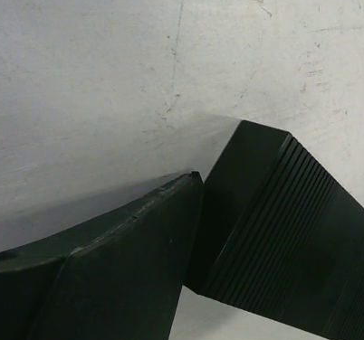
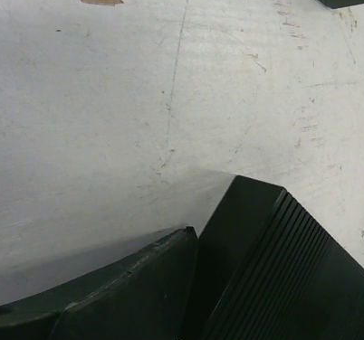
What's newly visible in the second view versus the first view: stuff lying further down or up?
up
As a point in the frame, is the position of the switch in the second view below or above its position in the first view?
below
